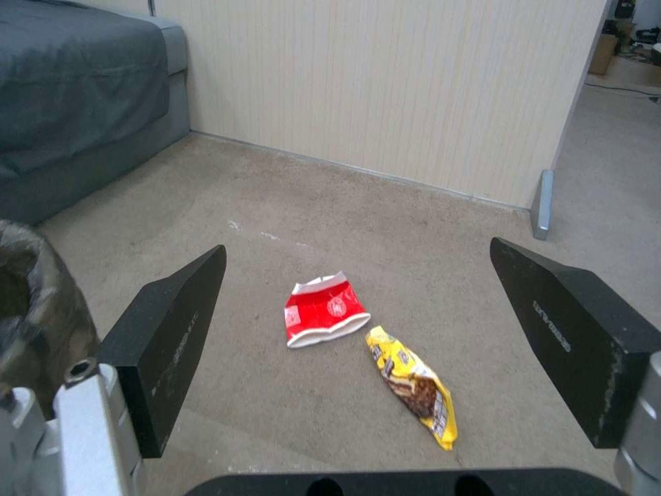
Operator: Depth estimate for the red packet, please.
Robot: The depth is 0.673 meters.
Operator: What depth would a depth sensor at the camera report for the yellow snack wrapper?
Robot: That's 0.580 meters.
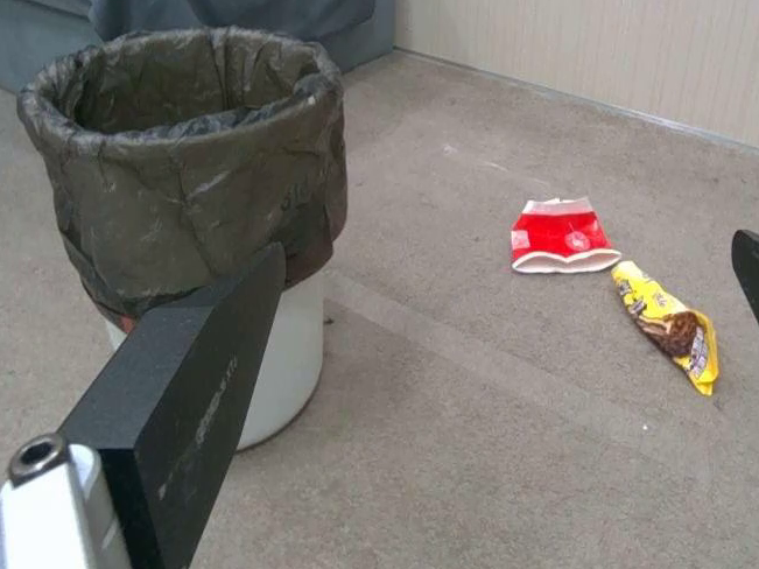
Operator: Depth estimate for the trash bin, please.
Robot: The depth is 0.410 meters.
Operator: What depth would a depth sensor at the camera report for the red packet?
Robot: That's 0.907 meters.
